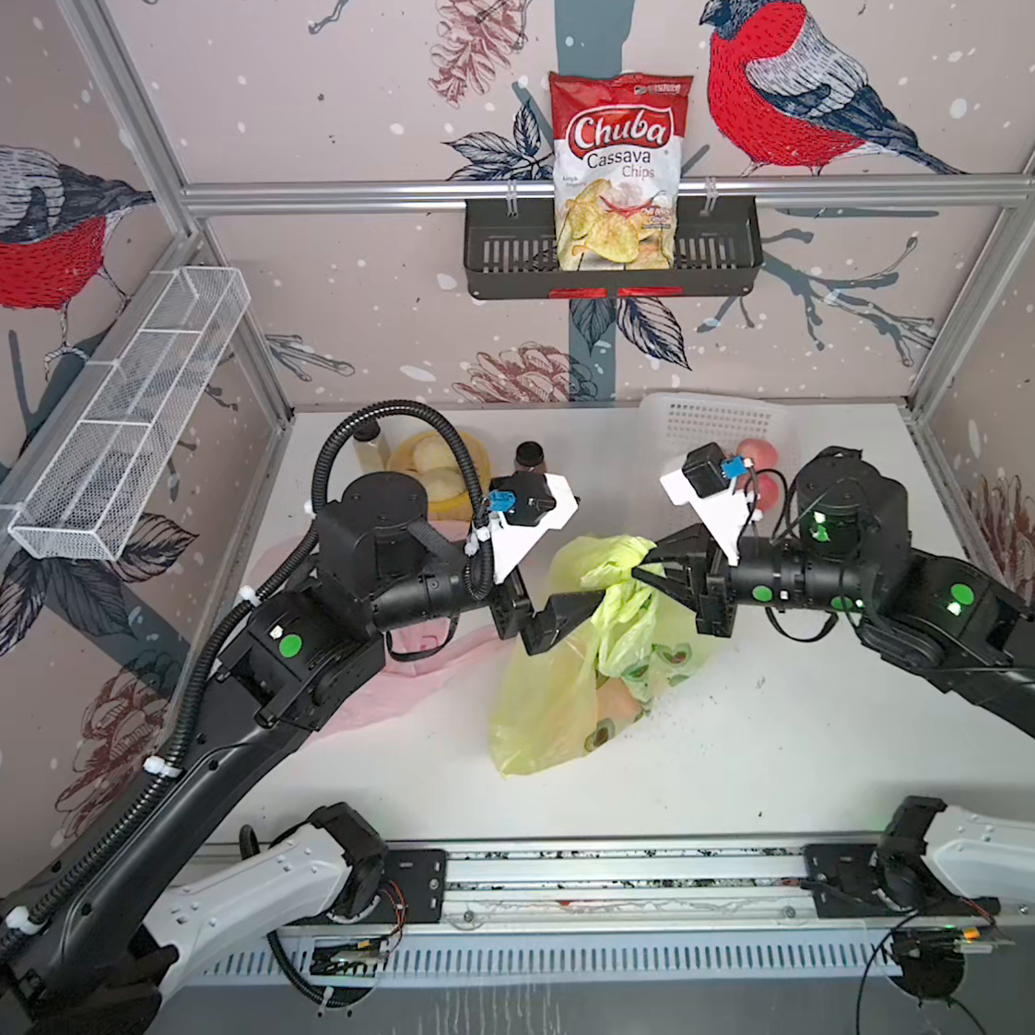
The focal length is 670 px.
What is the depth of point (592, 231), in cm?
87.9
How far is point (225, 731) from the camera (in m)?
0.42
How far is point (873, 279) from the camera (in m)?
1.12
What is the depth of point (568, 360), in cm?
122.4
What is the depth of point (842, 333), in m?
1.19
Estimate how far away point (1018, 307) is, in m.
1.01
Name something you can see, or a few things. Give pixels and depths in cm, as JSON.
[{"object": "white wire mesh basket", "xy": [130, 410], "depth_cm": 80.1}, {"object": "black wire shelf basket", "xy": [511, 248], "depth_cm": 95.8}, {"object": "horizontal aluminium rail", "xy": [861, 187], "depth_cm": 96.4}, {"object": "Chuba cassava chips bag", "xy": [617, 200], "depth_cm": 87.1}]
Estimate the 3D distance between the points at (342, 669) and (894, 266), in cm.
105.1
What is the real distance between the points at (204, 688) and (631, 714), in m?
0.46
